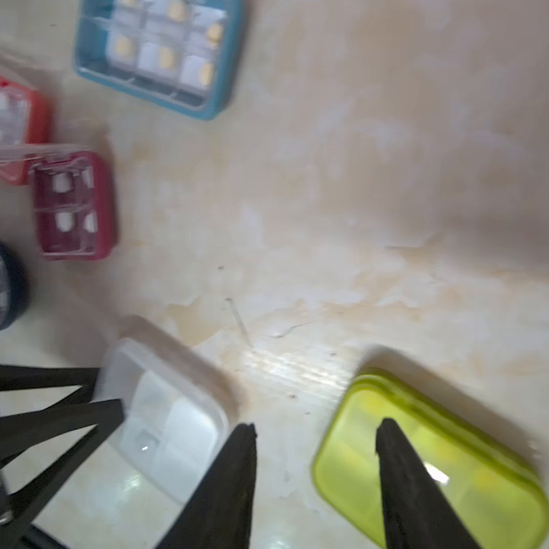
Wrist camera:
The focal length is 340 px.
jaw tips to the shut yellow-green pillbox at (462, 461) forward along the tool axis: 3.8 cm
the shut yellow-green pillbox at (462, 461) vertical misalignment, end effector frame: down by 6.2 cm
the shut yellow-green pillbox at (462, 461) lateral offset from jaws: right by 6.5 cm
